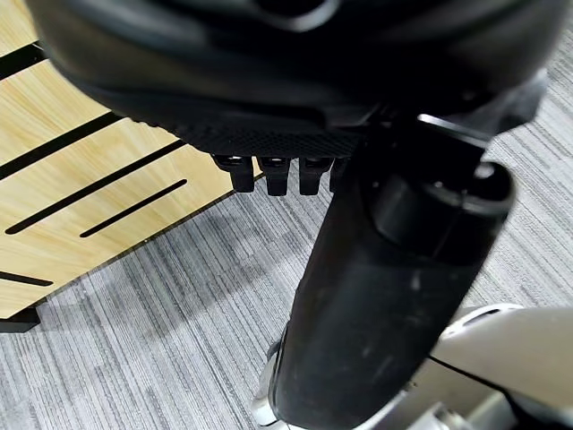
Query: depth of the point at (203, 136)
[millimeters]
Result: 71 mm.
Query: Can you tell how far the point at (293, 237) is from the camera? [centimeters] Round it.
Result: 65 cm.
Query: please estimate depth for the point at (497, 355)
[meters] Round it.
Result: 0.12 m.
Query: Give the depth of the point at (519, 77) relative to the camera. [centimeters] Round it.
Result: 5 cm.
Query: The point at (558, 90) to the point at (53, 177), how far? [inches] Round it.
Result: 50 in.
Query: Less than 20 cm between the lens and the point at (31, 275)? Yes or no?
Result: No.
